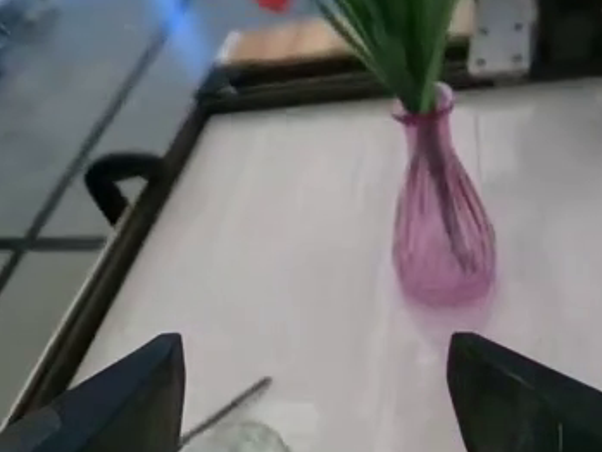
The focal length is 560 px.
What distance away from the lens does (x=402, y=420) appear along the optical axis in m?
0.332

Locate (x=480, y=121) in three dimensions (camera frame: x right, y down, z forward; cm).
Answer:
(15.3, -8.9, 49.8)

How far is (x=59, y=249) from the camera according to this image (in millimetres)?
1830

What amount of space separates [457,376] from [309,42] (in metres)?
0.607

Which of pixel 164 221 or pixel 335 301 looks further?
pixel 164 221

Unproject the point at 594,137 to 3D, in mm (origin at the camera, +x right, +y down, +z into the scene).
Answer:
(224, -67, 448)

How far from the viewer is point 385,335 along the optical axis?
1.232 feet

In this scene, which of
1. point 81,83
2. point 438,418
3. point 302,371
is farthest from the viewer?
point 81,83

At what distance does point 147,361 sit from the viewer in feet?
0.294

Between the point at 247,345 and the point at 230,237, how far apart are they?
11.7 centimetres

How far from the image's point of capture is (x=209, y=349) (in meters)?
0.408

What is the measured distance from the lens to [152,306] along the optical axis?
454 mm

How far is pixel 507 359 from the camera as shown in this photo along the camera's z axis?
92 millimetres

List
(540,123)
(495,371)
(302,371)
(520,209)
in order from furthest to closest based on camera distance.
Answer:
(540,123) → (520,209) → (302,371) → (495,371)

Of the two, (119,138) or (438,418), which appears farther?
(119,138)

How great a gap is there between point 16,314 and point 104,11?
229.6cm

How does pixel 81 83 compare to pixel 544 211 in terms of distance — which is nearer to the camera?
pixel 544 211

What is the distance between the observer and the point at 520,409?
0.082 meters

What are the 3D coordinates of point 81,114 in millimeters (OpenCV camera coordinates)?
(-991, -501, 2496)

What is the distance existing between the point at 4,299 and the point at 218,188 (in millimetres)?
1502

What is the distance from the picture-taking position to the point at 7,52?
3.359m

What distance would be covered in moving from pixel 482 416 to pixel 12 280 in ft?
6.454
